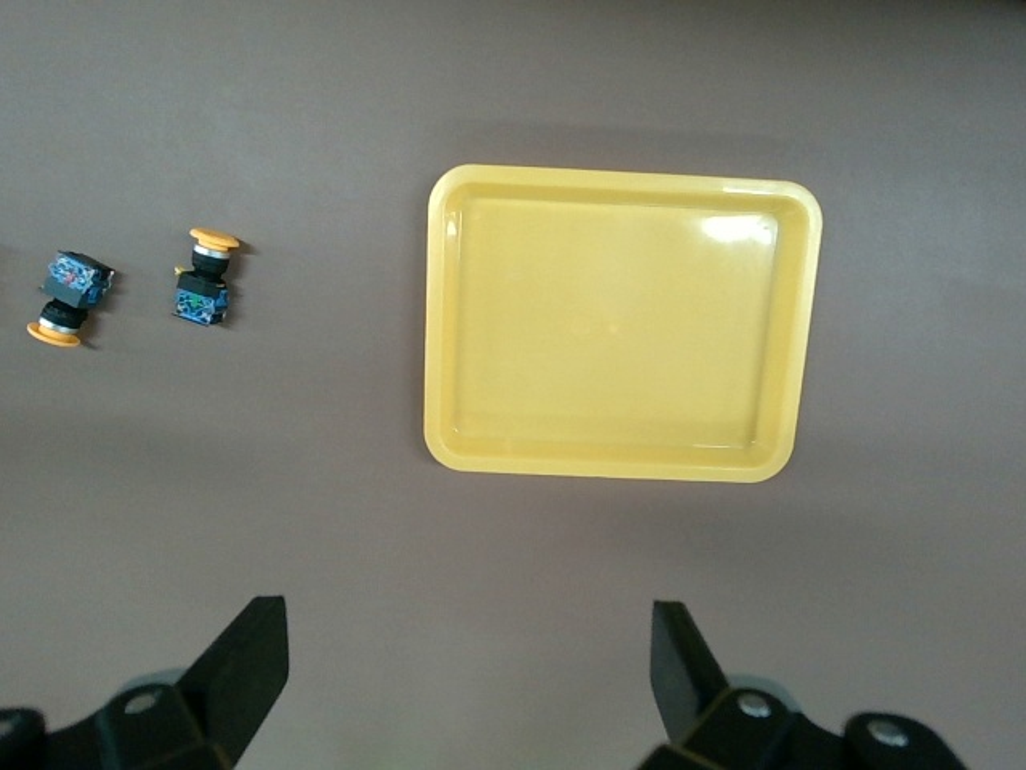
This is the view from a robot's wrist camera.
Q1. Hey, how wide's the yellow tray @ 618,316? Tell me briefly.
A1. 331mm or so.

Q2. Can you tell how far the yellow tray @ 618,316 is from the camera? Tell me briefly.
A2. Approximately 563mm.

